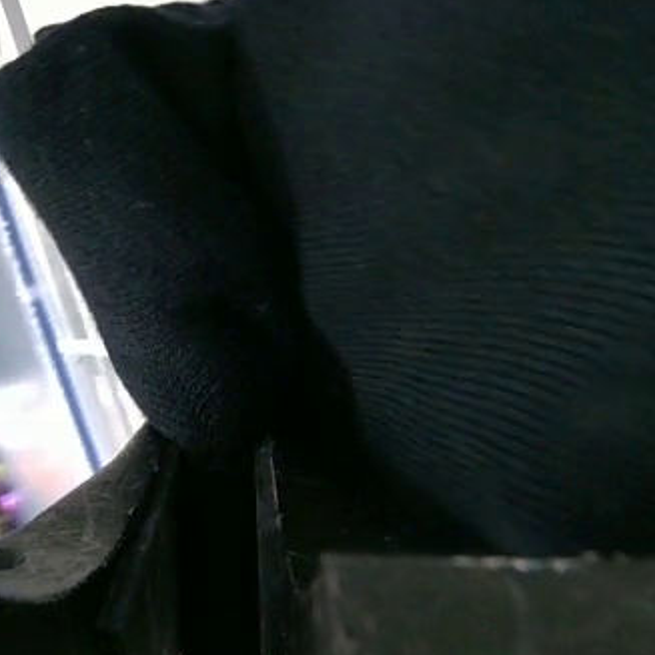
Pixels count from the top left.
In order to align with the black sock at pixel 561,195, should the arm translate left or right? From the hand's current position, the black sock at pixel 561,195 is to the right.
